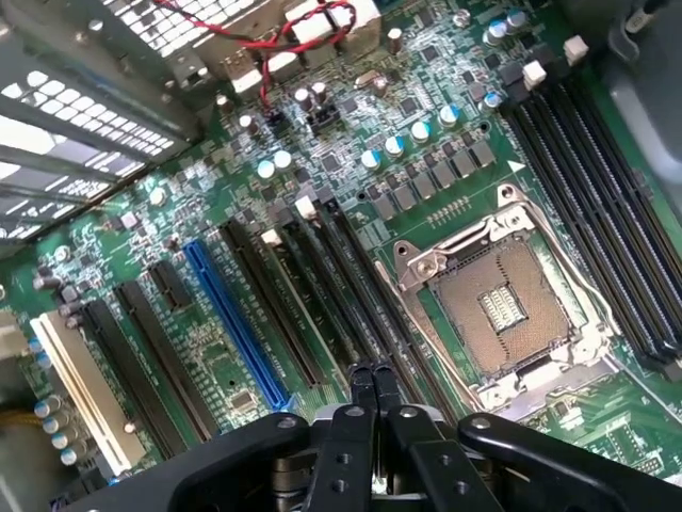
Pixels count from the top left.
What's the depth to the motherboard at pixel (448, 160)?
7.8 in
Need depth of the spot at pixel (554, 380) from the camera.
7.5 in
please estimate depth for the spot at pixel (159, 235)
8.3 in
